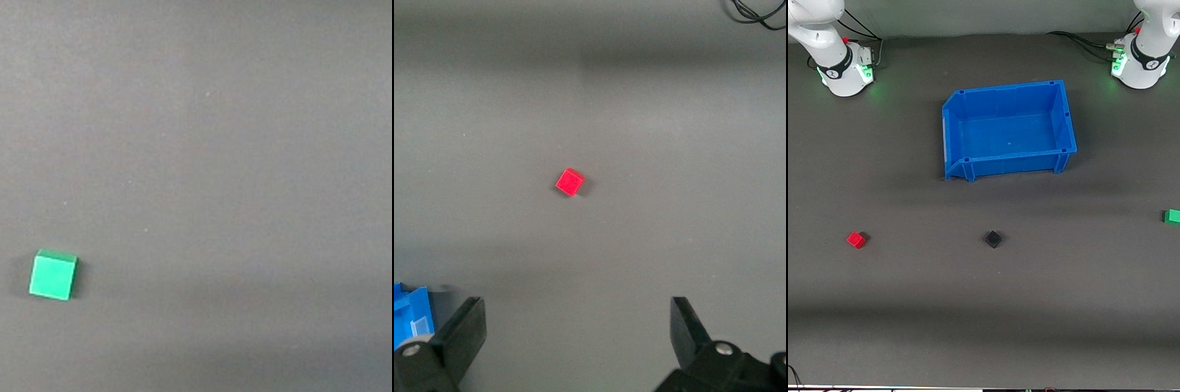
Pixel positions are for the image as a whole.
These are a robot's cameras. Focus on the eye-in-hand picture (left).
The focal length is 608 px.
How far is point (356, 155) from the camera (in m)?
0.568
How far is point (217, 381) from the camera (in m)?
0.598
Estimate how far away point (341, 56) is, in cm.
55.5
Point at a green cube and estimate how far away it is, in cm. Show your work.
Location: (54, 277)
Edge pixels: (50, 297), (57, 252)
Size in pixels = √((57 - 50)² + (297 - 252)²) = 46 px
Real size ≈ 4.2 cm
Depth = focal length × real size / size in pixels = 608 × 4.2 / 46 = 55.5 cm
